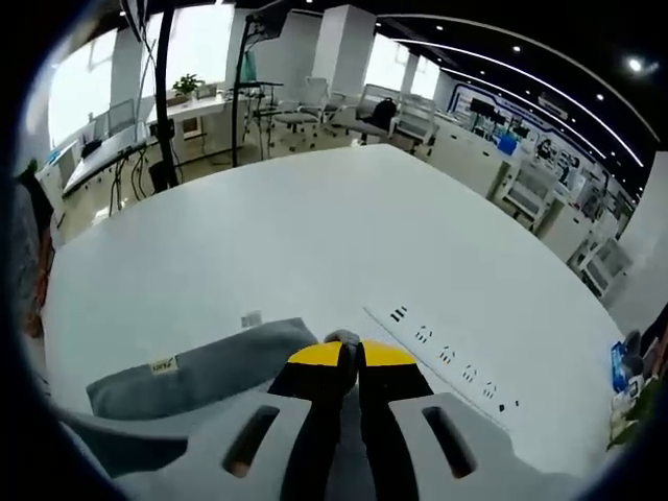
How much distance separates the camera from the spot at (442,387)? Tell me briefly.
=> About 0.196 m.
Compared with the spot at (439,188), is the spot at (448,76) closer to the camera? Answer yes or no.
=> no
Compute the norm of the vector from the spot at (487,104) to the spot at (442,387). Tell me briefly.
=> approx 6.238 m
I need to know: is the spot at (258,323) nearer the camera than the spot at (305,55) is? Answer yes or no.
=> yes
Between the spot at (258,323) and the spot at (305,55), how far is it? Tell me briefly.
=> roughly 5.054 m
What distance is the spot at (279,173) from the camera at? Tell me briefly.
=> Estimated at 0.491 m.
